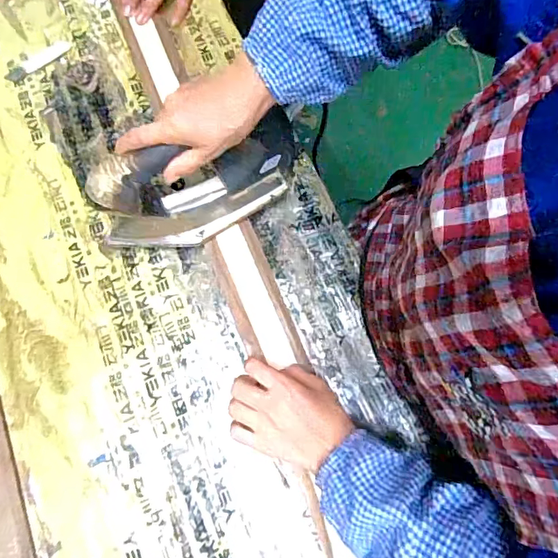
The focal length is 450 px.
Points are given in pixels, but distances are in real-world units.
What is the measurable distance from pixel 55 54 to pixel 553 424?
0.680 meters

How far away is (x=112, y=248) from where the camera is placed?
53.2 cm

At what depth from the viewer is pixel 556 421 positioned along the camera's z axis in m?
0.206

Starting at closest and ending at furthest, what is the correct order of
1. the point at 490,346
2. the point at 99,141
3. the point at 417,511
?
the point at 490,346, the point at 417,511, the point at 99,141

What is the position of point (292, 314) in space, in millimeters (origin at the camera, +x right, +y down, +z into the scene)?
(15, 38, 510)

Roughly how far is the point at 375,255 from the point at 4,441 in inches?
17.29

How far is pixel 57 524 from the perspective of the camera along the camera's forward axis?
468 millimetres

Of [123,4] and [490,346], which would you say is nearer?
[490,346]

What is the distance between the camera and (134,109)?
0.574m

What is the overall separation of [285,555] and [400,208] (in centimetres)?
36.0

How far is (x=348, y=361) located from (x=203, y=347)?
0.159 metres

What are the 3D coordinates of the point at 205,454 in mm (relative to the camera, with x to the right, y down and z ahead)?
(-75, 179, 481)

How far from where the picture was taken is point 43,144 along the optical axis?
56.4 cm

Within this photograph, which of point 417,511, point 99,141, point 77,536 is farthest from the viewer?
point 99,141

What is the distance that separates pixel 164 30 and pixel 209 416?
0.499m

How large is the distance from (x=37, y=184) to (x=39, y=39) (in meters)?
0.219

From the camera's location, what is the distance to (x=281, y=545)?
18.19 inches

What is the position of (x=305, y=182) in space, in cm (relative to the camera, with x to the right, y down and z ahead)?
(3.2, -12.0, 54.7)

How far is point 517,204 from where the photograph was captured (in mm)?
219

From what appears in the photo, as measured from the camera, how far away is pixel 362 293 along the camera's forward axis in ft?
1.622

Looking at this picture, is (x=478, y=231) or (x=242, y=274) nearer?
(x=478, y=231)

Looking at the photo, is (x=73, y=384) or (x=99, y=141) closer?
(x=73, y=384)

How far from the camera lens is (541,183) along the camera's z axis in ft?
0.690
